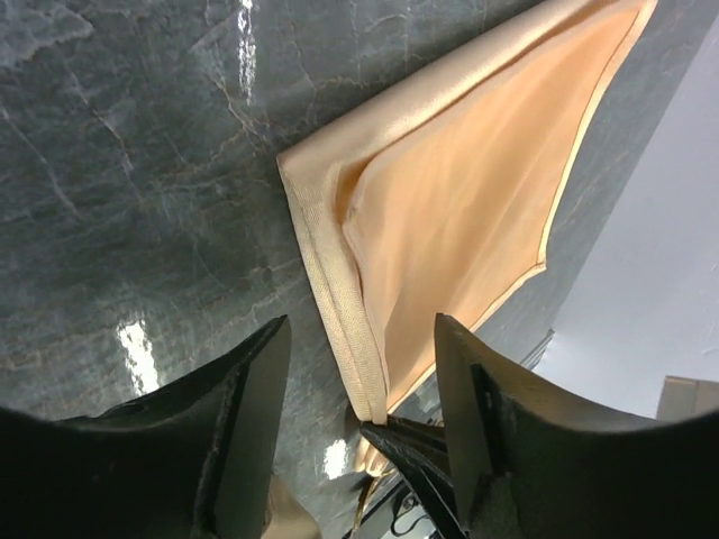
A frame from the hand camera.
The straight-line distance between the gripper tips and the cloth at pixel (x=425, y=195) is 8 centimetres.
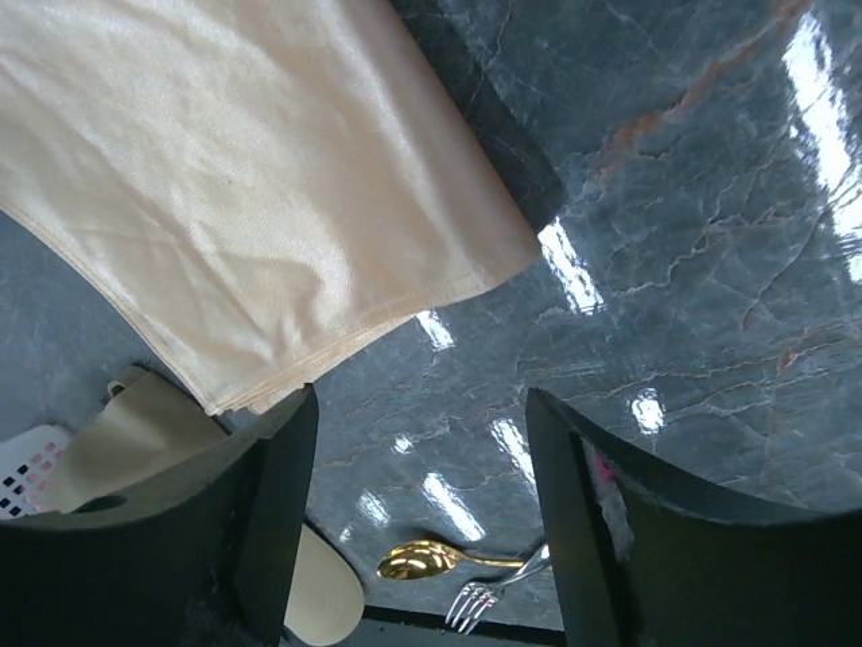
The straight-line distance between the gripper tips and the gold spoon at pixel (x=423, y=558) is 22 centimetres.
